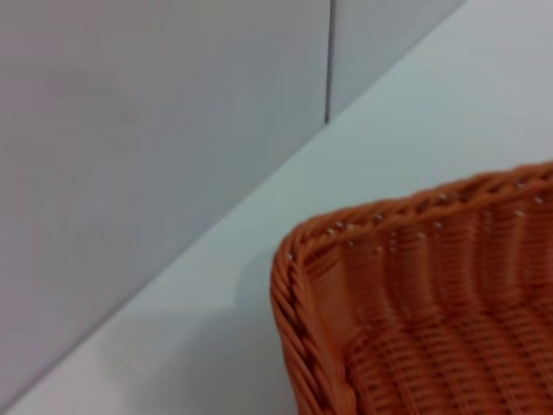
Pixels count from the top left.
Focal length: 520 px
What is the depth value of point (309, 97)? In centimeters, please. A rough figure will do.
~36 cm

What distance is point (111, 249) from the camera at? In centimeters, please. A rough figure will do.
~30 cm

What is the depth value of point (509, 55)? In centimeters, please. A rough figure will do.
~43 cm

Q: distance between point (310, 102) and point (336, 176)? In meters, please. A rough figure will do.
~0.06 m

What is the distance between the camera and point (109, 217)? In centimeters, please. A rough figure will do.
~29 cm

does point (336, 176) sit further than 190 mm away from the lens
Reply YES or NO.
YES

